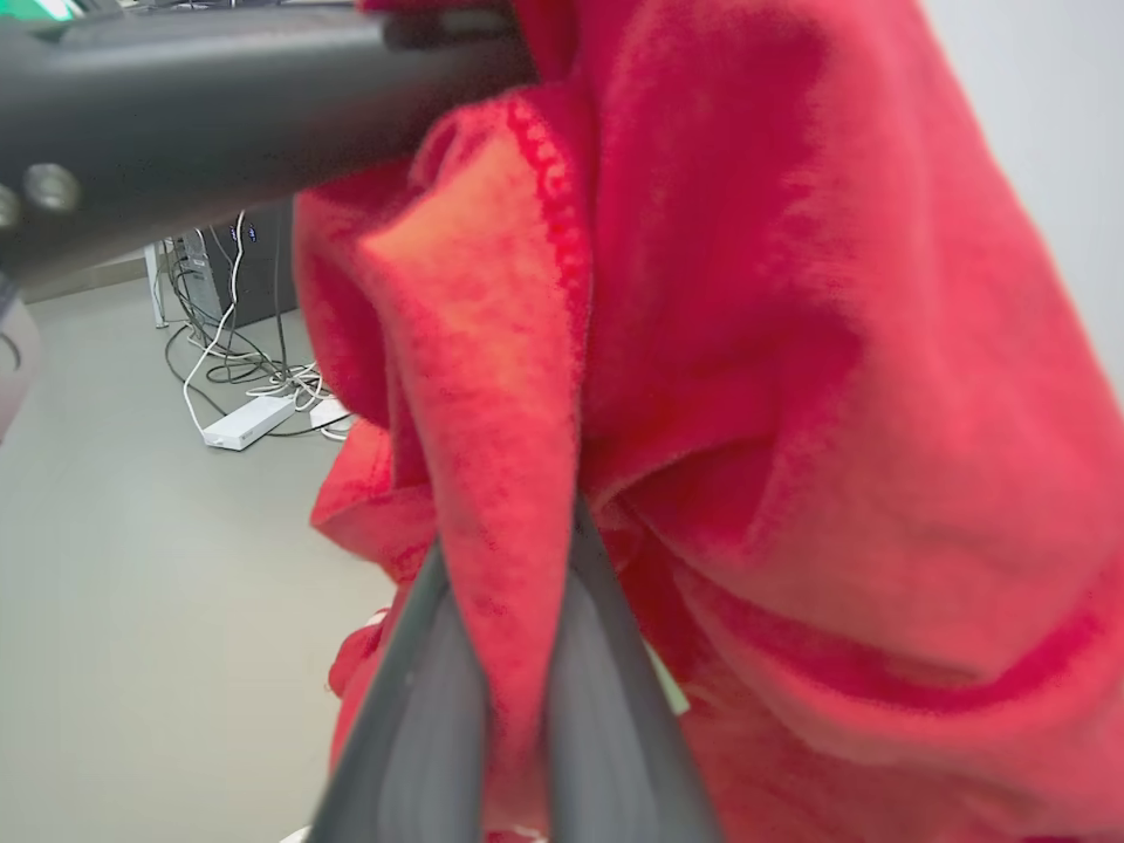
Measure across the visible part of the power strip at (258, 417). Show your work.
True size: about 21.5 cm
Edges: (212, 445), (292, 397)
Size in pixels = sqrt((292 - 212)^2 + (445 - 397)^2) = 93 px
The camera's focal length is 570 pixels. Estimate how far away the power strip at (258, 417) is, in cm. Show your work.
Distance = focal length * true size / size in pixels = 570 * 21.5 / 93 = 131.8 cm
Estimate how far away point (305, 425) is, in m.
1.28
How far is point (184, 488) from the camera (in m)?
1.07
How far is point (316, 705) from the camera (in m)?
0.67
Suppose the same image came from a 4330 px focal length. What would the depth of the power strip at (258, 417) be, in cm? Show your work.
Distance = focal length * true size / size in pixels = 4330 * 21.5 / 93 = 1001.0 cm
